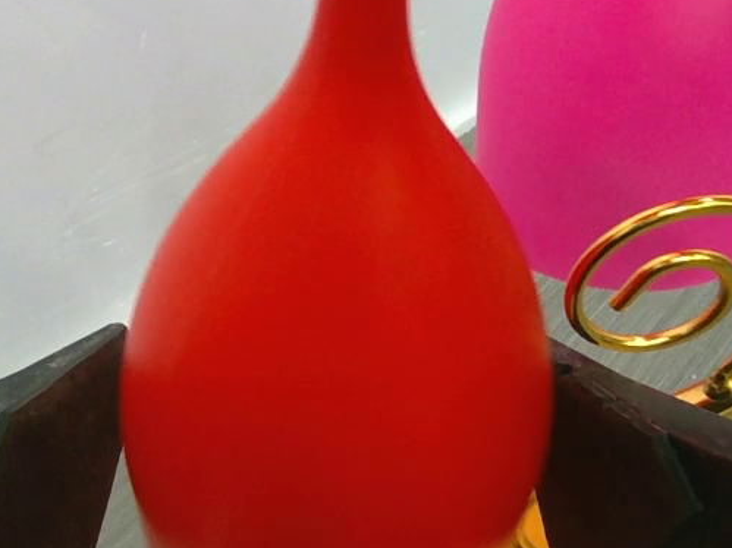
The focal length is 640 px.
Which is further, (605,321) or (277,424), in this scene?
(605,321)

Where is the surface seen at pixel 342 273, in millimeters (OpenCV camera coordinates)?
(-3, 0, 85)

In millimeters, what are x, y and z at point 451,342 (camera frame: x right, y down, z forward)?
(12, 10, 90)

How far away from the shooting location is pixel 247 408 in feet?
0.285

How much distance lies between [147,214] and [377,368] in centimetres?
34.9

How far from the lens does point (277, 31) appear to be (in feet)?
1.360

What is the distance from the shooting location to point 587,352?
39.0cm

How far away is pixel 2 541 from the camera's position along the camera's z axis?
0.086 meters

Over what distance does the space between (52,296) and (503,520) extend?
0.346 m

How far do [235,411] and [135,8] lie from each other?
12.52 inches

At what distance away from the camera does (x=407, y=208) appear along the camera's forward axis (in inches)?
3.45

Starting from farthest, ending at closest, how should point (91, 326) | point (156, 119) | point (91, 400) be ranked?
point (91, 326) > point (156, 119) > point (91, 400)

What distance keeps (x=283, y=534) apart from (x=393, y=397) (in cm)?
2.6

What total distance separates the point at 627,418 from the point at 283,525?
5.2 centimetres

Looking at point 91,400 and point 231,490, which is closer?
point 231,490

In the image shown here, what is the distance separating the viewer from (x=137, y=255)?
40.9 centimetres

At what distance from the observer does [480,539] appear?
100 millimetres

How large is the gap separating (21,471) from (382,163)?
6.9 cm

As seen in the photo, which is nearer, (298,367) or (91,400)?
(298,367)

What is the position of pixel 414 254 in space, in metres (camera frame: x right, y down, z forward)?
(0.006, -0.003, 0.087)

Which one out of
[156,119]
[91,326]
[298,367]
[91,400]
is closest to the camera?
[298,367]

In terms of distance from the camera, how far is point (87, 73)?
0.332 metres

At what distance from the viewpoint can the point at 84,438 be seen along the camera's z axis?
0.114m
